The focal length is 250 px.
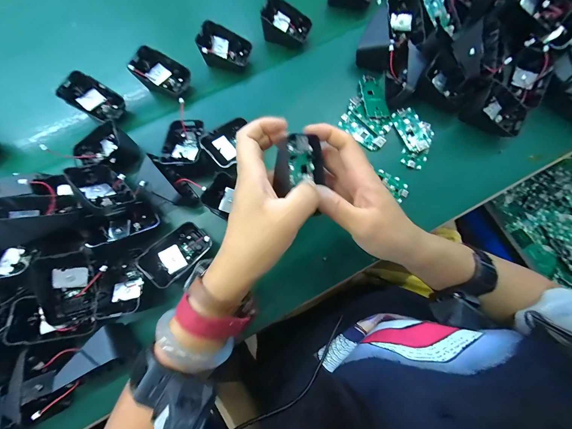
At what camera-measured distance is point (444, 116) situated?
321mm

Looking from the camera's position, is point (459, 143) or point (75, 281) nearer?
point (75, 281)

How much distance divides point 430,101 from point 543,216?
1.323 ft

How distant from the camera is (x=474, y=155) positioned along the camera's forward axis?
0.32 metres

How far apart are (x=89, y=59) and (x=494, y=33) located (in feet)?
3.46

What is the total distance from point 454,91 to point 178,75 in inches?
14.47

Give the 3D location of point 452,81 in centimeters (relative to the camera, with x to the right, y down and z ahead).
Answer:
(21.3, -17.0, 31.5)

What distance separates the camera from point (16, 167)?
34.2 cm

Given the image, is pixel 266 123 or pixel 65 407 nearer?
pixel 266 123

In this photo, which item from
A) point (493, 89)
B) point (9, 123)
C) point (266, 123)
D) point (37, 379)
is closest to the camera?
point (266, 123)

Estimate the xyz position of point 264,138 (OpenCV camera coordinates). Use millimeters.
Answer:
(-20, -70, 227)

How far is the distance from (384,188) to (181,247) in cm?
22.3

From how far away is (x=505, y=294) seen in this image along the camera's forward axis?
0.26m

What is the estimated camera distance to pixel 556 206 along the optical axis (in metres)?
0.50

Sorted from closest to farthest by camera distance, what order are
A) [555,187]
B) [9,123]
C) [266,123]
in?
[266,123] → [555,187] → [9,123]

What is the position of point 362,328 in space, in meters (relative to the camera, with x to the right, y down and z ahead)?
(0.090, 0.135, 0.291)

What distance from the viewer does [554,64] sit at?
11.88 inches

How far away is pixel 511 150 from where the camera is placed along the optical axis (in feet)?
1.03

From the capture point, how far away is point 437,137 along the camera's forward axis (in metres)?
0.32

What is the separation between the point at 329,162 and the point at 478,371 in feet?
0.67

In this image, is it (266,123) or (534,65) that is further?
(534,65)

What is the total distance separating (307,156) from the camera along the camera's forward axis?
0.704 ft

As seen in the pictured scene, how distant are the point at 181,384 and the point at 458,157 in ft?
1.27
